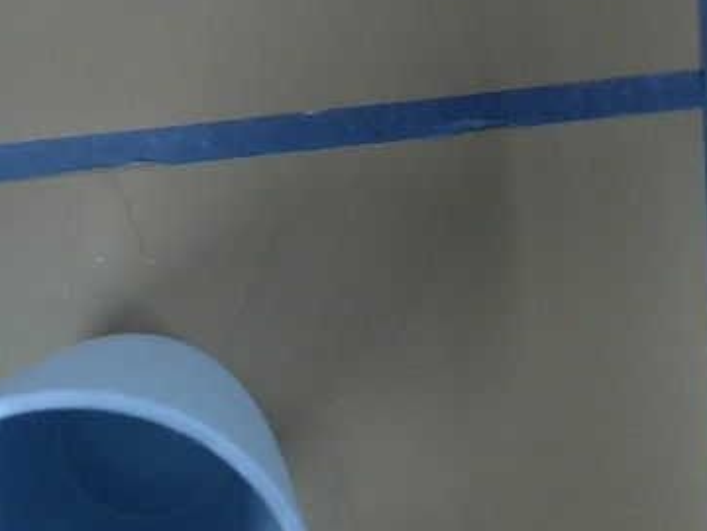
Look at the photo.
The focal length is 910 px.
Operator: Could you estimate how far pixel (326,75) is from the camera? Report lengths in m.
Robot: about 0.234 metres
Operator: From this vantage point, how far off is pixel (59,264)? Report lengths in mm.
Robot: about 231 millimetres
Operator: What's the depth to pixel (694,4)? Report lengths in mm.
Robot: about 242 millimetres
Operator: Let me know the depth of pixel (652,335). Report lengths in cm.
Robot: about 25.0 centimetres
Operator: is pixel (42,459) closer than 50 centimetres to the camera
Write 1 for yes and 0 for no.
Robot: 1
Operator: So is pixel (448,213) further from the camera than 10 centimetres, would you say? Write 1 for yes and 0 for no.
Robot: 1
